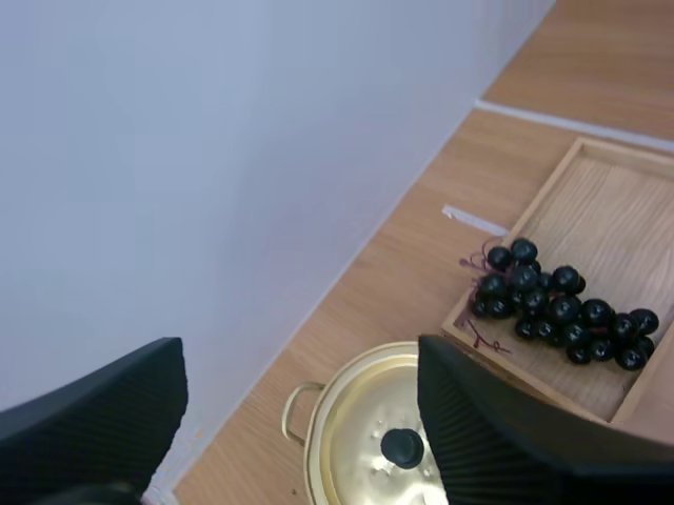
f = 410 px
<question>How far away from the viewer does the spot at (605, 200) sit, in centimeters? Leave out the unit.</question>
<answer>40</answer>
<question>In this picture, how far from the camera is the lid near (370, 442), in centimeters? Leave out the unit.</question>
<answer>31</answer>
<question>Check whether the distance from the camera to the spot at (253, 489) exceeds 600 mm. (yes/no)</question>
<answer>No</answer>
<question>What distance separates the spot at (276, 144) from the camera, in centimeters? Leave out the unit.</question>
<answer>36</answer>
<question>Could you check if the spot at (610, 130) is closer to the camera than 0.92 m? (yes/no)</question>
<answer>Yes</answer>
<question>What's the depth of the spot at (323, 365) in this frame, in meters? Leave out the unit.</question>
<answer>0.44</answer>
